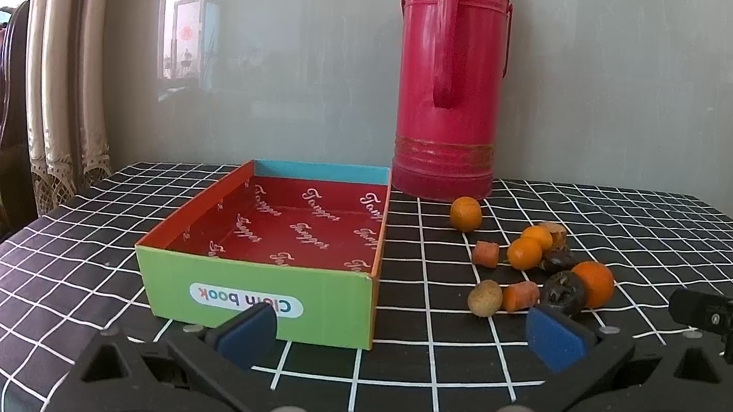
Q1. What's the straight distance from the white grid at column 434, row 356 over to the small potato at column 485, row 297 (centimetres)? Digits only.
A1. 6.0

